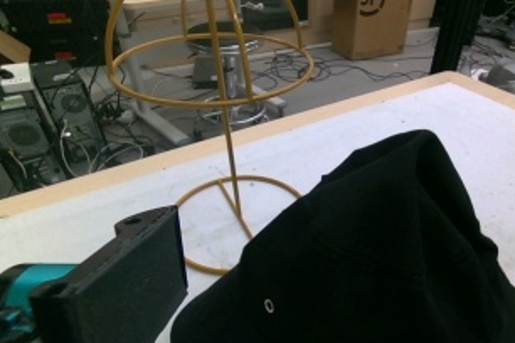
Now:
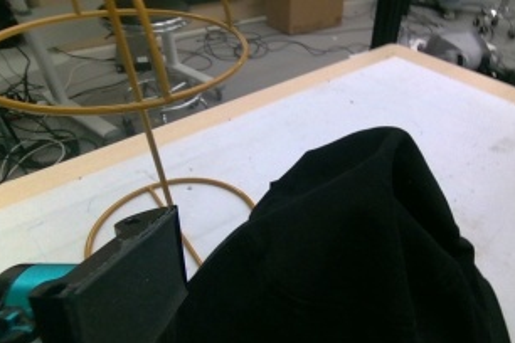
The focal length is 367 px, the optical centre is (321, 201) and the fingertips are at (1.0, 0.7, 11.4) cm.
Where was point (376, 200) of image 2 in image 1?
[400, 180]
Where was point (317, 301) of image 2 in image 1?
[349, 255]
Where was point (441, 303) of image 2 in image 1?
[453, 277]
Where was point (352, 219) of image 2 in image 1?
[381, 193]
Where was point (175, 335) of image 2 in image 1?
[237, 280]
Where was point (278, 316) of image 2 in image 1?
[319, 266]
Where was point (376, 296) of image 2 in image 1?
[395, 255]
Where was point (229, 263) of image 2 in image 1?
[285, 225]
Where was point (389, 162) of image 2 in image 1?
[415, 151]
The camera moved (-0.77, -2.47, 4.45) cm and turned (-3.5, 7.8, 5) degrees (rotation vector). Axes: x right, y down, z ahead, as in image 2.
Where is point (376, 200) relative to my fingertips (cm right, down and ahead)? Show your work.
In image 1: (400, 180)
Lens distortion: small
Corrected for the turn = (400, 180) rotated by (3.5, -7.8, -5) degrees = (346, 153)
Parallax in y = 153 - 200 = -47 px
Pixels from centre = 153 - 201 = -48 px
Depth = (focal length × move down - pixels from centre × move ahead) / parallax = (367 × (-2.47) - (-48) × 4.45) / (-47) = (-906.49 - (-213.6)) / (-47) = -692.89 / (-47) = 14.7 cm
Right of the camera = (x - centre x) × depth / focal length = (376 - 321) × 14.7 / 367 = 2.2 cm
Down from the camera = (y - centre y) × depth / focal length = (200 - 201) × 14.7 / 367 = 0.0 cm
Offset = (right, down, depth) - fingertips = (2.2, 0.0, 14.7) - (1.0, 0.7, 11.4) = (1.2, -0.7, 3.3) cm
Between the fingers? no
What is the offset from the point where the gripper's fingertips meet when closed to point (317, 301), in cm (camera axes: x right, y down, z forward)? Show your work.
In image 1: (349, 255)
Lens distortion: small
Corrected for the turn = (349, 255) rotated by (3.5, -7.8, -5) degrees = (303, 232)
Parallax in y = 232 - 301 = -69 px
Pixels from centre = 232 - 201 = 31 px
Depth = (focal length × move down - pixels from centre × move ahead) / parallax = (367 × (-2.47) - 31 × 4.45) / (-69) = (-906.49 - 137.95) / (-69) = -1044.44 / (-69) = 15.1 cm
Right of the camera = (x - centre x) × depth / focal length = (317 - 321) × 15.1 / 367 = -0.2 cm
Down from the camera = (y - centre y) × depth / focal length = (301 - 201) × 15.1 / 367 = 4.1 cm
Offset = (right, down, depth) - fingertips = (-0.2, 4.1, 15.1) - (1.0, 0.7, 11.4) = (-1.2, 3.4, 3.7) cm
Between the fingers? no
